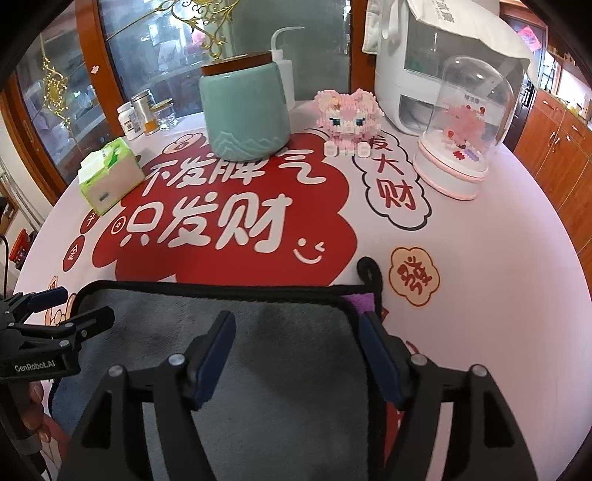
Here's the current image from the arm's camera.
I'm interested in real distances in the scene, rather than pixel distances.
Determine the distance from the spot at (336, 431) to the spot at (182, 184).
31.3 centimeters
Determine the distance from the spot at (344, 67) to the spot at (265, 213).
43.0 centimeters
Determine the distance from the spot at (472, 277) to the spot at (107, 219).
46.0 centimeters
